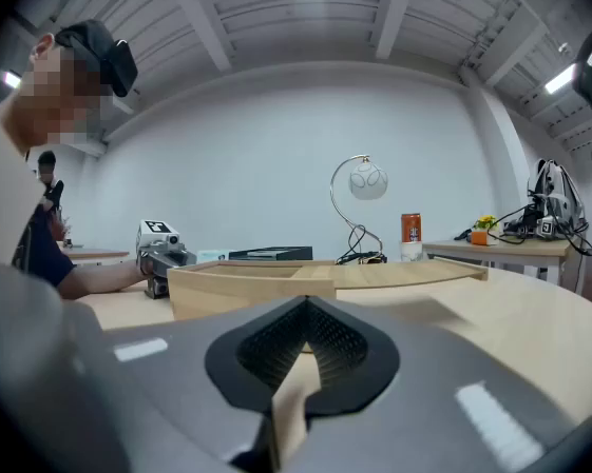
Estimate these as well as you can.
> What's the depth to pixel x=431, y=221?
roughly 72.0 cm
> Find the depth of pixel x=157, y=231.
roughly 28.2 cm
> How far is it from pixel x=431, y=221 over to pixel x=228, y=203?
roughly 112.7 cm
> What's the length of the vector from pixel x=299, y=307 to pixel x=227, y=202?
roughly 83.4 cm
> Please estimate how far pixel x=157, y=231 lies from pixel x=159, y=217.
roughly 82.3 cm
